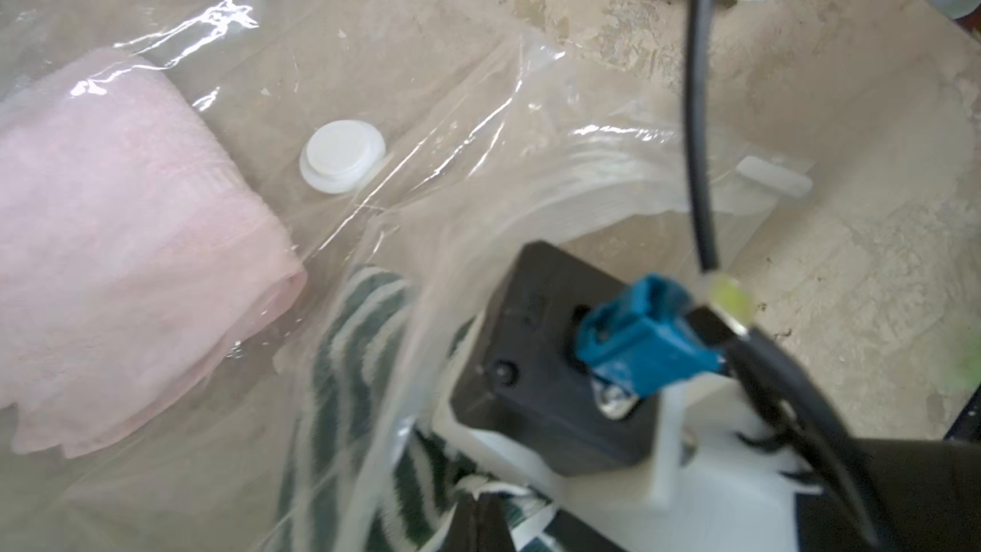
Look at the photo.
The breadth of the valve cap near [340, 157] is about six centimetres.
Measured point to point, the vacuum bag near [471, 98] and the pink towel near [103, 245] are twenty-five centimetres apart.
The camera sees the pink towel near [103, 245] at a depth of twenty-three centimetres.
